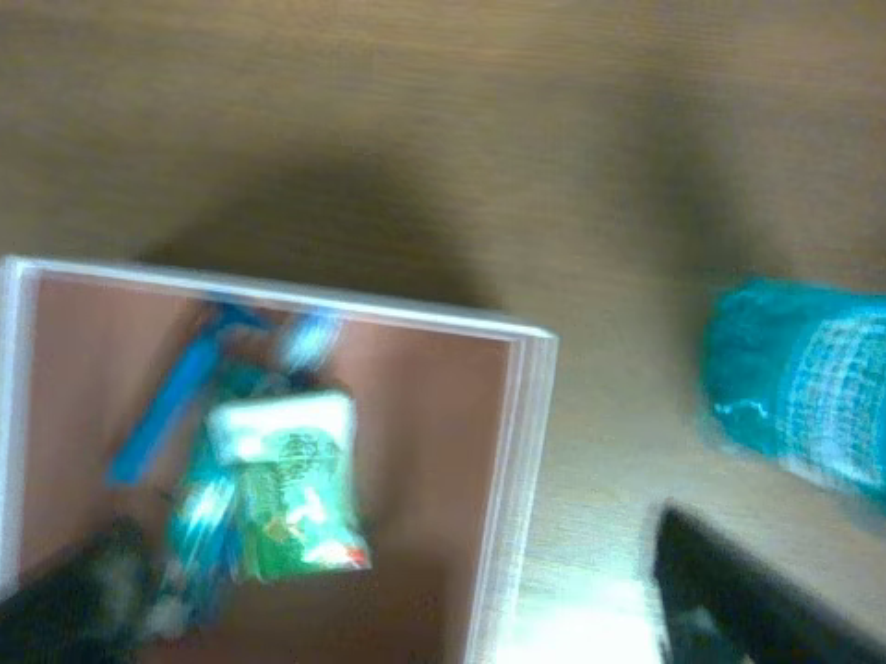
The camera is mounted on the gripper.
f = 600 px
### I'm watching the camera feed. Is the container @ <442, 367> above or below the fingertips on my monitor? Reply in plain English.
In the 2D image, the container @ <442, 367> is above the fingertips.

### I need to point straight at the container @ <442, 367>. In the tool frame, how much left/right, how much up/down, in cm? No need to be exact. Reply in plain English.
To center the container @ <442, 367> on the tool axis, the gripper moves 3cm right and 7cm down.

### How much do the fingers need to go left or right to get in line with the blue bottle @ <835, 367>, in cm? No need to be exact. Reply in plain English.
The arm's lateral step to align the jaws with the blue bottle @ <835, 367> is 16cm right.

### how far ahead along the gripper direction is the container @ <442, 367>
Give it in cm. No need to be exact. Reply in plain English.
The fingertips would come level with the container @ <442, 367> after a forward move of 19cm.

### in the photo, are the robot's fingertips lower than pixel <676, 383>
Yes.

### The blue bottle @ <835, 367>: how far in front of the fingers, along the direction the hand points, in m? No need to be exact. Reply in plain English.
Counting only the direction the gripper points, the blue bottle @ <835, 367> is ahead of the jaw tips by 0.11m.

